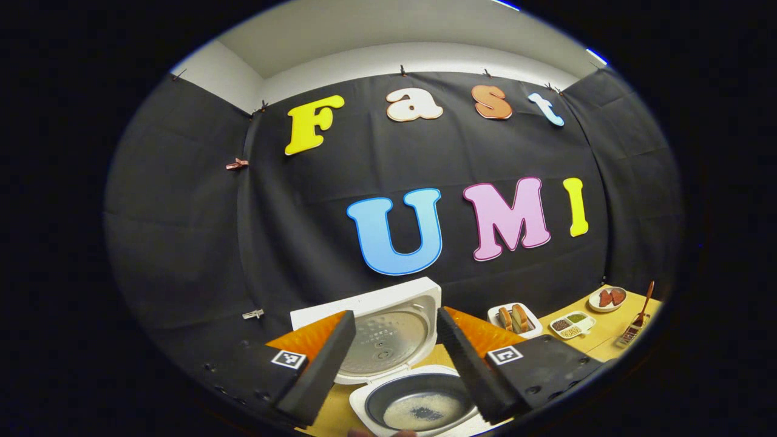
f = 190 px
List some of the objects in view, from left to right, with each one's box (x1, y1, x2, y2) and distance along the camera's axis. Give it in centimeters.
black curtain: [238, 73, 608, 324]; 66.6 cm
yellow letter: [285, 95, 345, 155]; 70.2 cm
blue letter: [347, 188, 442, 276]; 65.8 cm
yellow letter: [386, 88, 443, 122]; 67.4 cm
pink letter: [463, 177, 551, 261]; 62.2 cm
bread roll: [512, 305, 529, 332]; 36.2 cm

